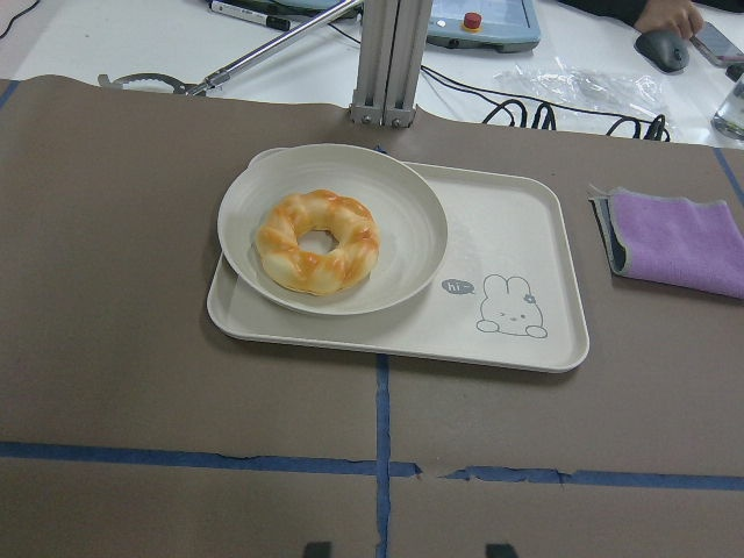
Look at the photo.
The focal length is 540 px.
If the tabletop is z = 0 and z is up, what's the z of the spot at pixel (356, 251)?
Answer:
Its height is 0.033 meters.
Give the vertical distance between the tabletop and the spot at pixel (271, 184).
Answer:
Its height is 0.018 meters.
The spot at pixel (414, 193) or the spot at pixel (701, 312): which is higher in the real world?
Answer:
It's the spot at pixel (414, 193).
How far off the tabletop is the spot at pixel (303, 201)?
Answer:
It's 0.034 meters up.
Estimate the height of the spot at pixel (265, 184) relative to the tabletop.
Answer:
Its height is 0.019 meters.
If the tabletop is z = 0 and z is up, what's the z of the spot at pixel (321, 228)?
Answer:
It's 0.020 meters up.
